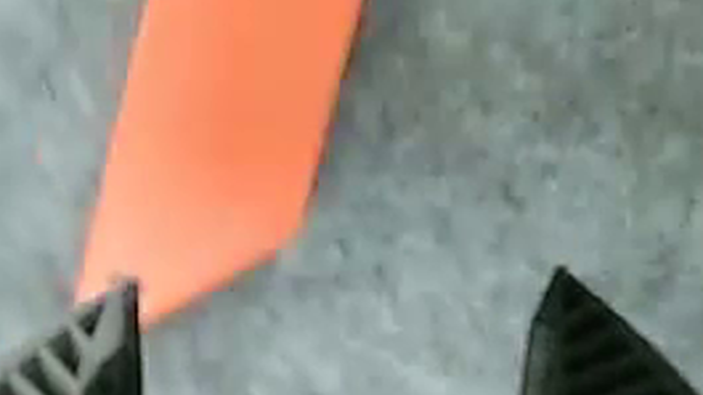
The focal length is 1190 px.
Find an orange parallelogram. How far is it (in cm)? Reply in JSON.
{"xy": [237, 86], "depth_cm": 14.3}
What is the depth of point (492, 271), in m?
0.16
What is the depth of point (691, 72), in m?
0.15
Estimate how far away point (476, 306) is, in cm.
15.9
